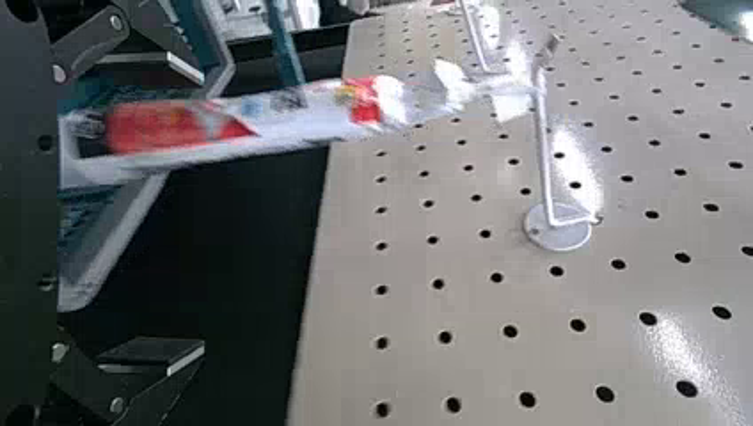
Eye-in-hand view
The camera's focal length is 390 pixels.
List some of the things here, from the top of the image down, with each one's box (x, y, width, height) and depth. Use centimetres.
- white metal stand: [456, 0, 141, 252]; 20.0 cm
- red and white package: [60, 60, 462, 128]; 15.7 cm

